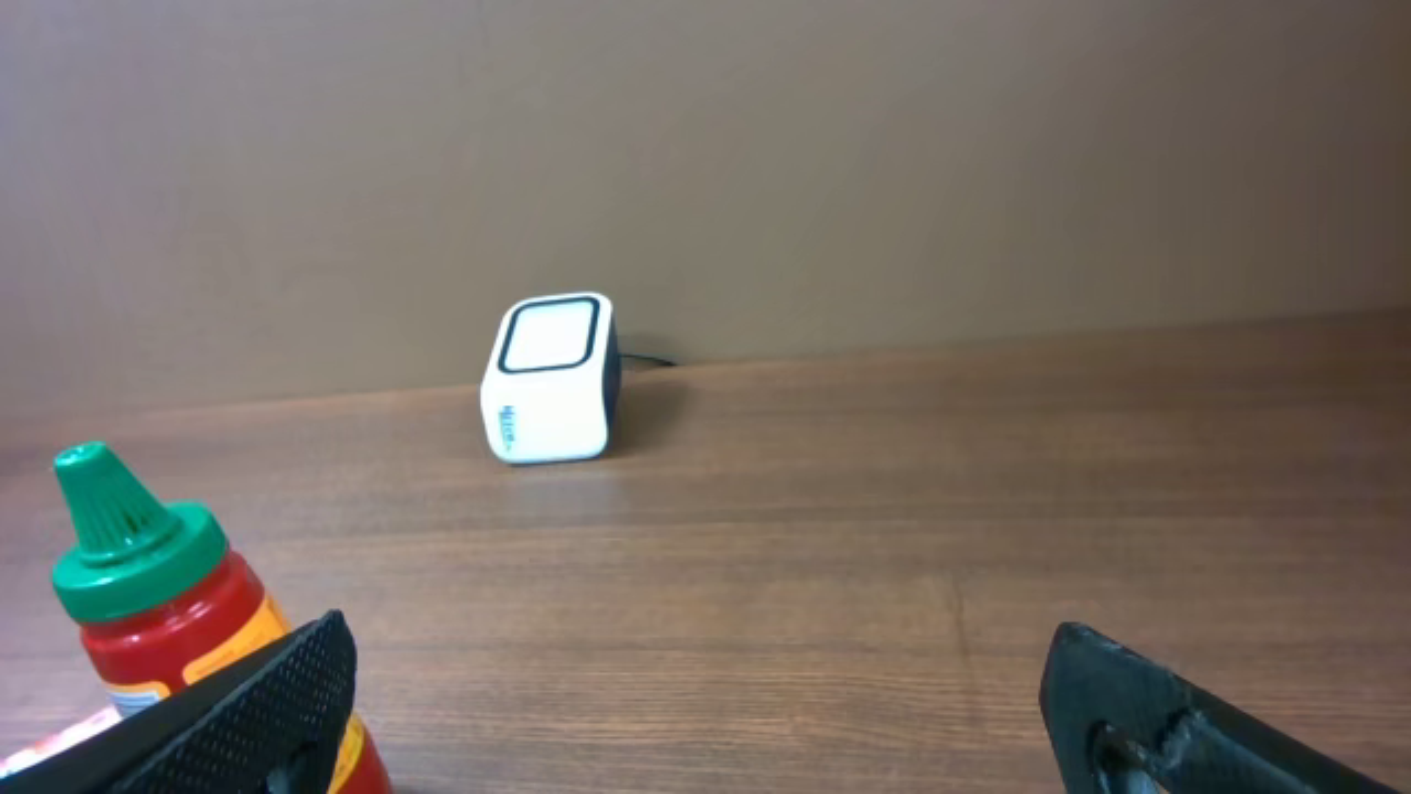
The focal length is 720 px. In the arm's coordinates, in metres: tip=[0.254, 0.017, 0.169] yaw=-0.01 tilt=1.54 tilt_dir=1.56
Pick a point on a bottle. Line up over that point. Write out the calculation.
Bottle: pixel (168, 605)
Going straight down, the gripper lands: below the picture
Gap right in the picture ≈ -0.151 m
Gap up in the picture ≈ 0.076 m
Picture right, in the arm's axes = (cos(yaw), sin(yaw)) = (cos(-0.01), sin(-0.01)) = (1.000, -0.010)
Picture up, in the arm's axes = (-sin(yaw), cos(yaw)) = (0.010, 1.000)
Move = gap right × picture right + gap up × picture up = -0.151 × (1.000, -0.010) + 0.076 × (0.010, 1.000) = (-0.150, 0.078) m
New position = tip + move = (0.254, 0.017) + (-0.150, 0.078) = (0.104, 0.095) m
Distance to move = √((-0.150)² + 0.078²) = 0.169 m
Lined up before the move (within 0.02 m)? 0.169 ≥ 0.02, so no
